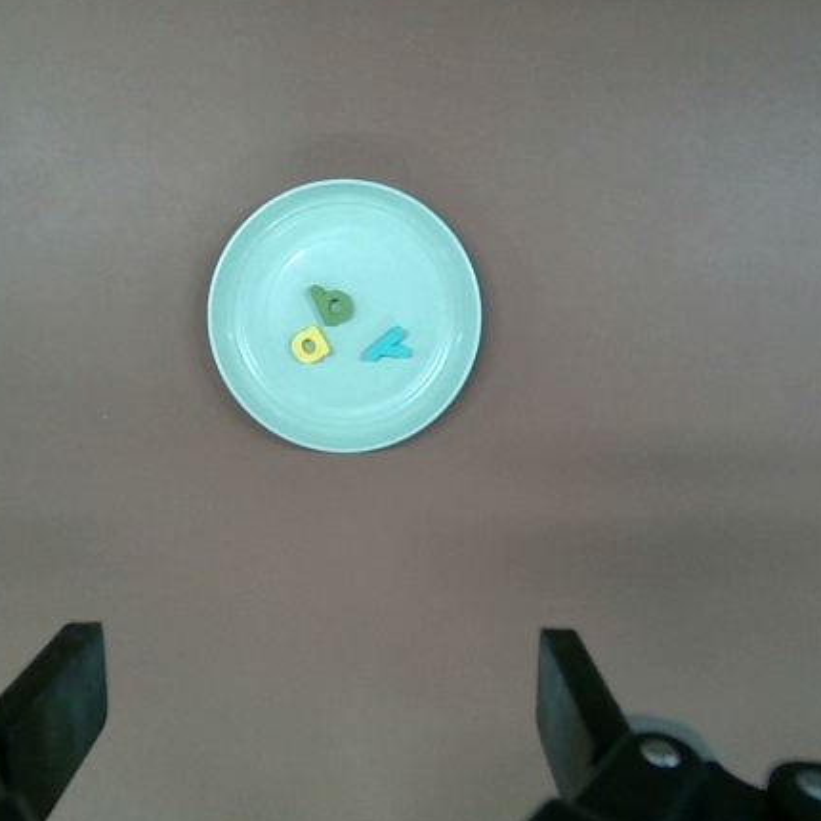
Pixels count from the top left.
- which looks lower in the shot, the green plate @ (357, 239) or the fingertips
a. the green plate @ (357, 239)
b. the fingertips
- b.
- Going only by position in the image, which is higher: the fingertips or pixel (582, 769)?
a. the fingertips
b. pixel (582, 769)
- a.
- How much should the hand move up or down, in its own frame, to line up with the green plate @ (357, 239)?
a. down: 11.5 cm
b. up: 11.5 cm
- b.
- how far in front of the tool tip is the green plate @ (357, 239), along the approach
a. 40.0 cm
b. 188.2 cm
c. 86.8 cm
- a.
